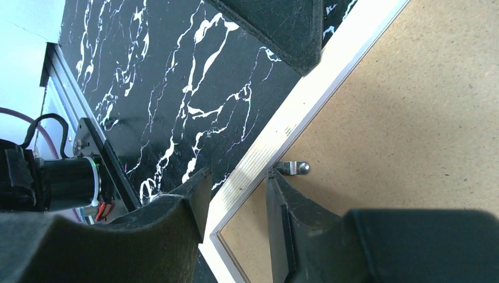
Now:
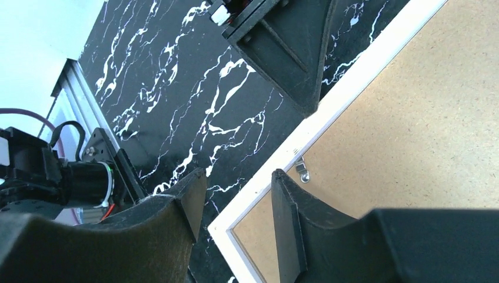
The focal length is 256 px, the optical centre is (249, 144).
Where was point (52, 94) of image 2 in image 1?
[41, 84]
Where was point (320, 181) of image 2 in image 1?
[326, 173]
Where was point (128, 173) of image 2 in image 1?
[116, 167]
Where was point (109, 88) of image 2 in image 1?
[88, 72]
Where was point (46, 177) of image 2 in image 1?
[11, 183]
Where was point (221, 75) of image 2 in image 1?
[196, 40]
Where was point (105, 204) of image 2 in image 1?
[95, 203]
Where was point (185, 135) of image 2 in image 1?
[164, 121]
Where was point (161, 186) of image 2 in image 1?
[146, 182]
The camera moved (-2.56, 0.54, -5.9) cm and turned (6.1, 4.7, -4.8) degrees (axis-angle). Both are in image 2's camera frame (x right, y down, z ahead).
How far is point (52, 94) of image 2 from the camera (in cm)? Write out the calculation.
Match in image 1: (41, 84)
Lens distortion: small
With the camera's turn undone = (41, 84) rotated by (-6.1, -4.7, 4.8) degrees = (14, 90)
Disparity in x = 14 - 52 = -38 px
Pixels from centre = 14 - 249 = -235 px
Depth = (focal length * move right - pixels from centre * move ahead) / disparity = (256 * (-2.56) - (-235) * (-5.9)) / (-38) = (-655.36 - 1386.5) / (-38) = -2041.86 / (-38) = 53.7 cm
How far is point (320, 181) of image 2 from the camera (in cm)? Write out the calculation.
Match in image 1: (326, 173)
Lens distortion: small
With the camera's turn undone = (326, 173) rotated by (-6.1, -4.7, 4.8) degrees = (301, 206)
Disparity in y = 206 - 181 = 25 px
Pixels from centre = 206 - 144 = 62 px
Depth = (focal length * move down - pixels from centre * move ahead) / disparity = (256 * 0.54 - 62 * (-5.9)) / 25 = (138.24 - (-365.8)) / 25 = 504.04 / 25 = 20.2 cm
